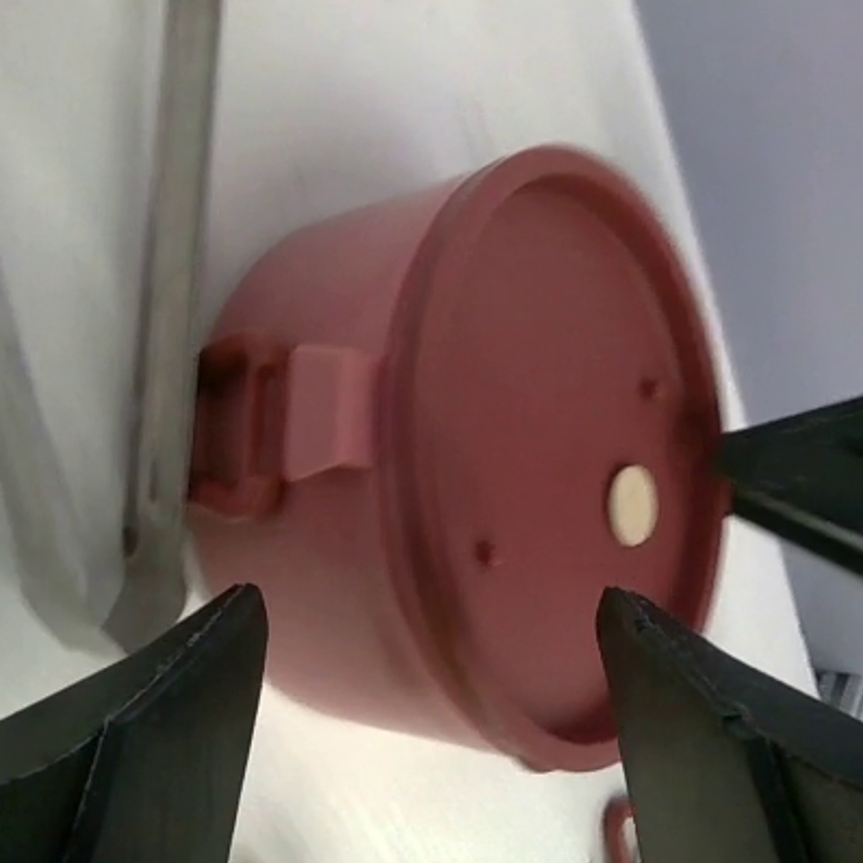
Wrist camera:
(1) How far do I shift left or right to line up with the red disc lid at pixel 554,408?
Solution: Best guess: 2.6 cm to the right.
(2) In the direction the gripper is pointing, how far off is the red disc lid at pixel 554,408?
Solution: About 5.9 cm, forward only.
